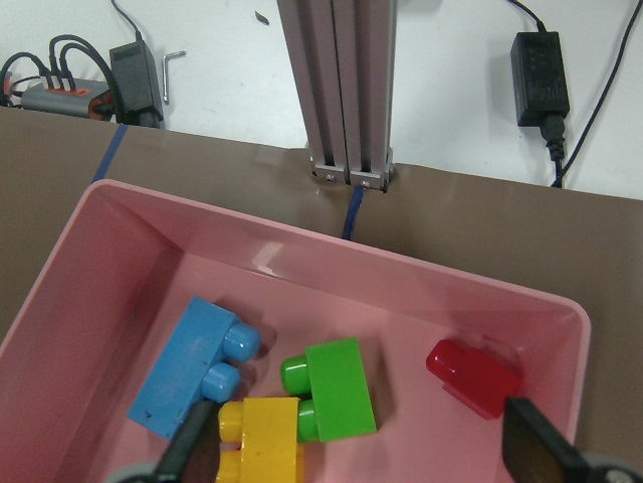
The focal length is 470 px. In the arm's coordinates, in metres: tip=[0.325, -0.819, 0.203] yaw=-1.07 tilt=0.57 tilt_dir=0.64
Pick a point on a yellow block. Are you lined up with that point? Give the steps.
Yellow block: at (268, 457)
Where the gripper would land: (369, 440)
Offset right in the image ≈ -0.066 m
Offset up in the image ≈ -0.011 m
Image right, in the arm's axes = (cos(yaw), sin(yaw)) = (cos(-1.07), sin(-1.07)) = (0.480, -0.877)
Image up, in the arm's axes = (-sin(yaw), cos(yaw)) = (0.877, 0.480)
Move = offset right · image right + offset up · image up = -0.066 · (0.480, -0.877) + (-0.011) · (0.877, 0.480) = (-0.041, 0.053) m
Goal = tip + move = (0.325, -0.819) + (-0.041, 0.053) = (0.284, -0.766) m
Distance to move = √((-0.041)² + 0.053²) = 0.067 m
Lined up (within 0.02 m)? 0.067 ≥ 0.02, so no
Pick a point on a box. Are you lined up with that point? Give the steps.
Box: at (137, 251)
Where the gripper would land: (369, 440)
Offset right in the image ≈ -0.179 m
Offset up in the image ≈ 0.144 m
Image right, in the arm's axes = (cos(yaw), sin(yaw)) = (cos(-1.07), sin(-1.07)) = (0.480, -0.877)
Image up, in the arm's axes = (-sin(yaw), cos(yaw)) = (0.877, 0.480)
Move = offset right · image right + offset up · image up = -0.179 · (0.480, -0.877) + 0.144 · (0.877, 0.480) = (0.040, 0.226) m
Goal = tip + move = (0.325, -0.819) + (0.040, 0.226) = (0.365, -0.593) m
Distance to move = √(0.040² + 0.226²) = 0.230 m
Lined up (within 0.02 m)? 0.230 ≥ 0.02, so no
